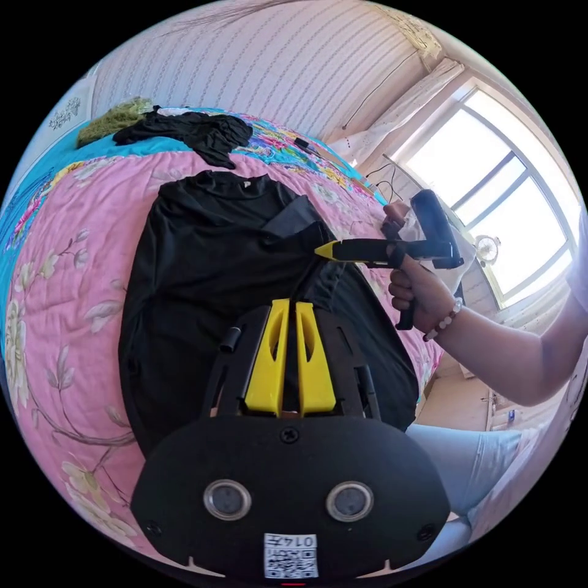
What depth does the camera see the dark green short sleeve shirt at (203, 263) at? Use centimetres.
The depth is 24.7 centimetres.

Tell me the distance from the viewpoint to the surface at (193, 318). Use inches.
It's roughly 8.1 inches from the lens.

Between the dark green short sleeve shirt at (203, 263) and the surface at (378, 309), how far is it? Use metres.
It's about 0.384 metres.

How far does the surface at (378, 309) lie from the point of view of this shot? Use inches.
About 15.3 inches.

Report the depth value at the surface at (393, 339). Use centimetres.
The depth is 37.7 centimetres.

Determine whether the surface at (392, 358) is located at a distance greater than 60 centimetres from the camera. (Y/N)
N.

